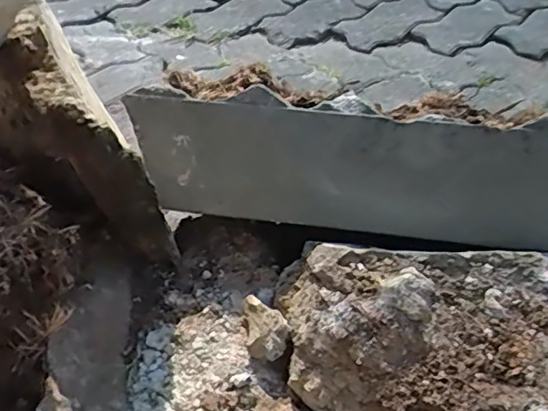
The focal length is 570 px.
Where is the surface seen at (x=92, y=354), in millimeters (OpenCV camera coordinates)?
(-159, 131, 513)

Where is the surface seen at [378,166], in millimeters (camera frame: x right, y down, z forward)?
(108, -40, 585)

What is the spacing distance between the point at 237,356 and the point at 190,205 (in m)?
0.18

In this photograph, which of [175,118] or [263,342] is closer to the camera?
[263,342]

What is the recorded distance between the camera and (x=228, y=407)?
484 millimetres

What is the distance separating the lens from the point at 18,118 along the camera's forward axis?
22.75 inches

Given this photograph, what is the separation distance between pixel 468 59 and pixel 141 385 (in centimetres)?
89.6

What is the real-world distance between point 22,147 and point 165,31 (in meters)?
0.70

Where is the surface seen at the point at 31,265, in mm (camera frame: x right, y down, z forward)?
(-207, 51, 503)

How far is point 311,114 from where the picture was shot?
0.59 metres

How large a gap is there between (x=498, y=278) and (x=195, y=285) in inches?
11.66

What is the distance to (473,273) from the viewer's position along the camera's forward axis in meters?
0.52

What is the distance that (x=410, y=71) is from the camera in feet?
3.50

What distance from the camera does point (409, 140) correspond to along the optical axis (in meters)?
0.57

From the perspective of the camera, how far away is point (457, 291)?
0.51 m

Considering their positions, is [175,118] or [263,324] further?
[175,118]

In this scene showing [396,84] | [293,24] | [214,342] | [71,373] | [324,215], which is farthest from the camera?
[293,24]

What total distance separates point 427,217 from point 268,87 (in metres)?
0.21

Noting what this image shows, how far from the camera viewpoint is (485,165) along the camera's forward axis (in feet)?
1.83

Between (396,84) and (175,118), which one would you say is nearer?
(175,118)

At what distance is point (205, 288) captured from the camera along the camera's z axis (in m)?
0.58

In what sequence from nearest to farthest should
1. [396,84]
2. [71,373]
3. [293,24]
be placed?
[71,373] → [396,84] → [293,24]

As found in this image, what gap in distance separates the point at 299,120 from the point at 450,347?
0.27 metres
